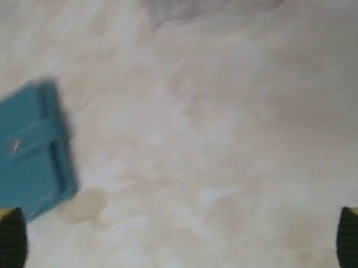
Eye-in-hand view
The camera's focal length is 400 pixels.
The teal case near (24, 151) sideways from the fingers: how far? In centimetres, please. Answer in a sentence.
Lining my fingers up with the teal case near (24, 151) takes a sideways move of 12cm to the left.

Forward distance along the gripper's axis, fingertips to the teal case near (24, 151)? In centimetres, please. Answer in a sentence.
The approach-axis offset between the TCP and the teal case near (24, 151) is 18cm.

